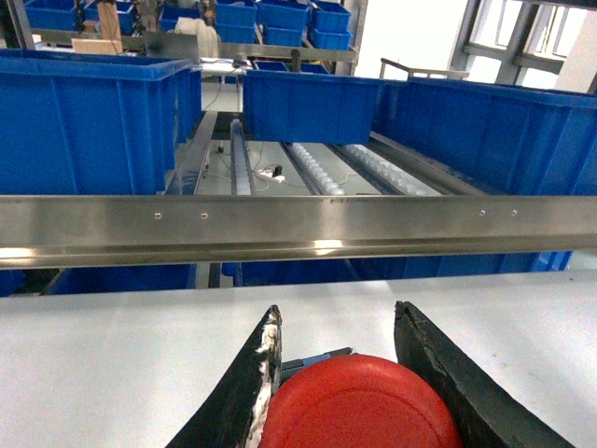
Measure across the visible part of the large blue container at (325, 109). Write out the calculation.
Real size ≈ 32.5 cm
Opposite edges: (244, 104), (372, 113)
Size in pixels = √((372 - 244)² + (113 - 104)²) = 128 px
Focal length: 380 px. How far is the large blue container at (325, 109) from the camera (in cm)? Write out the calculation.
Distance = focal length × real size / size in pixels = 380 × 32.5 / 128 = 96.5 cm
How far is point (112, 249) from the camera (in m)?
0.472
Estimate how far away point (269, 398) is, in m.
0.072
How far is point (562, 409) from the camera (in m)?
0.472
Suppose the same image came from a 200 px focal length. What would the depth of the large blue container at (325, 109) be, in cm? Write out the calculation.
Distance = focal length × real size / size in pixels = 200 × 32.5 / 128 = 50.8 cm
